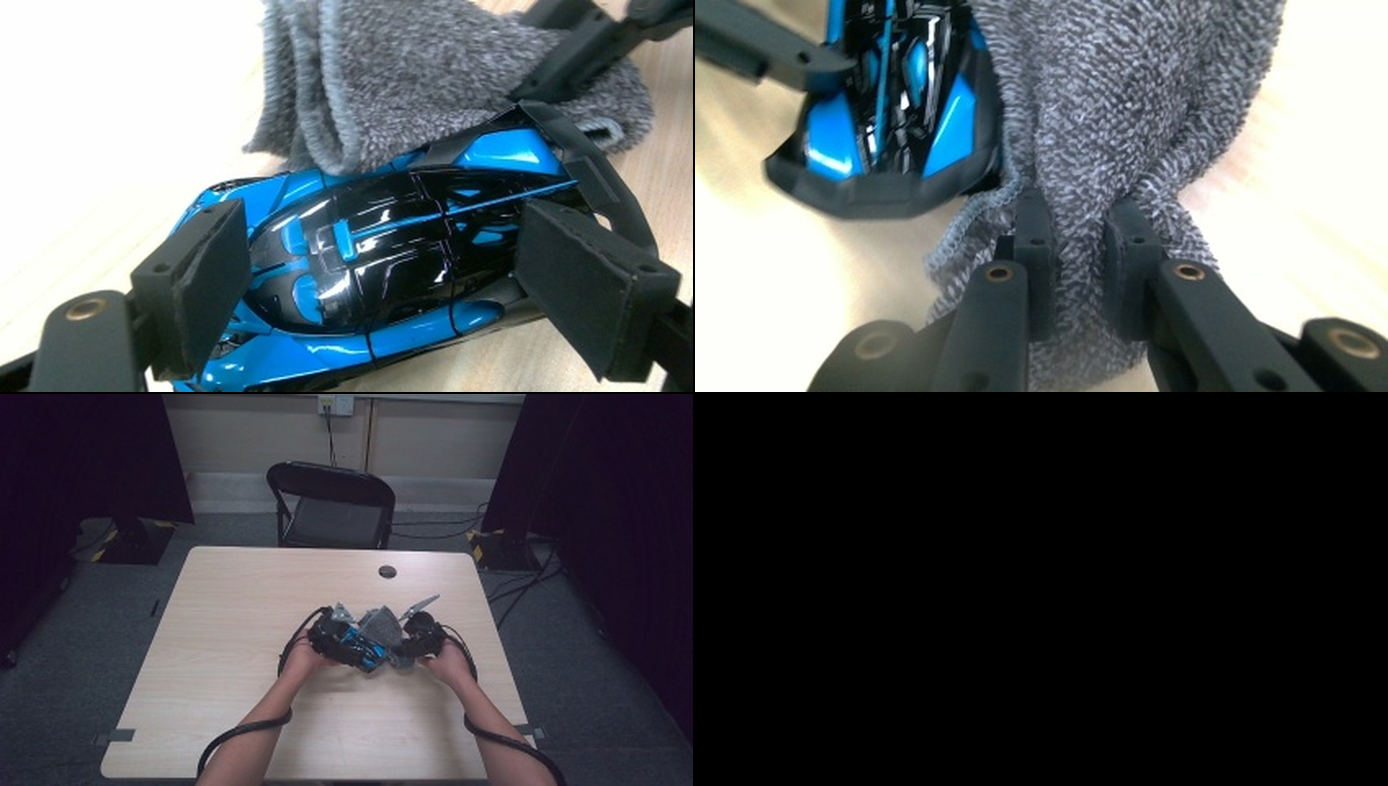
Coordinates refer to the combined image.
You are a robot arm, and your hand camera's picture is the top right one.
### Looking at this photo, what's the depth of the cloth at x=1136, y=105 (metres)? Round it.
0.08 metres

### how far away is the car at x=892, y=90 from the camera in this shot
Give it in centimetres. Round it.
11 centimetres

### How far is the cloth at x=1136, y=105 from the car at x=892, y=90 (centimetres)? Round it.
7 centimetres

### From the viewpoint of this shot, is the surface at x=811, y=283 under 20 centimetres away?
Yes

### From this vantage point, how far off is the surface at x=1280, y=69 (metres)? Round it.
0.13 metres

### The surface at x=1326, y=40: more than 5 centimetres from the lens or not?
Yes

